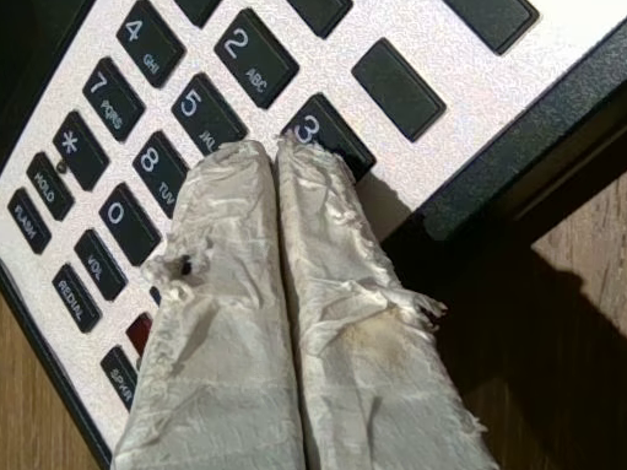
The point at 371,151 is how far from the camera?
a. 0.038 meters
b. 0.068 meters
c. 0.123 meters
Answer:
c
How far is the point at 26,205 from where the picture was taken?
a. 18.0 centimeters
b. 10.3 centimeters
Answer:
a
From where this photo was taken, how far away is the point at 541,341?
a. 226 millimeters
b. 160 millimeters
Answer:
b
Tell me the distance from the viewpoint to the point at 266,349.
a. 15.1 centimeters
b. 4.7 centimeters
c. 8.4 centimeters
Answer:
c
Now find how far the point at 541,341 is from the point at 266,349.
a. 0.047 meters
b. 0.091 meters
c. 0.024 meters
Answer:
b
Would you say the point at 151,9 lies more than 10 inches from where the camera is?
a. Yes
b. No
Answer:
b
